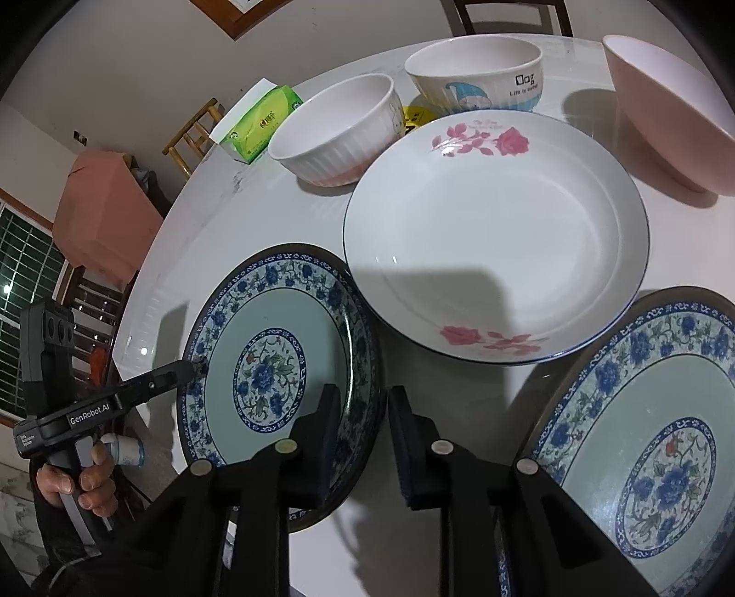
7 centimetres — is point <364, 286> closer than that to the camera?
no
I need to know which is nearer the camera, point <128, 292> or point <362, 501>.
point <362, 501>
Which one is farther, camera-wise: point <143, 286> or point <256, 123>?
point <143, 286>
How far is point <331, 244> from me, looking through this camera (centimetres)? Number only.
20.4
How far does the camera sit from point <264, 353> (centimetres)? Number only.
19.0
